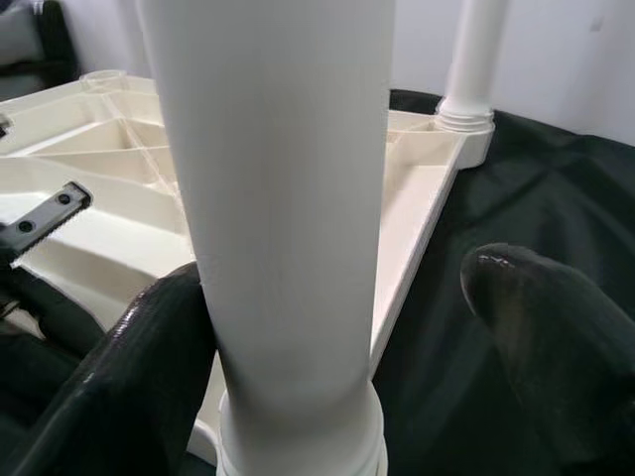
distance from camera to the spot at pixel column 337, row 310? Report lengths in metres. 0.069m.
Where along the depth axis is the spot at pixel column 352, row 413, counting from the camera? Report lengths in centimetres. 8.2cm.
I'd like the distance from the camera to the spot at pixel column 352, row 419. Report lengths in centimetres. 8.3cm.
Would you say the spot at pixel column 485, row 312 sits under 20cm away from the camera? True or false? True.
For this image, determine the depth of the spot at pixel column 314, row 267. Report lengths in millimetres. 64mm.
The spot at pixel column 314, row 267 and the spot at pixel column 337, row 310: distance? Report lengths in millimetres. 10mm.
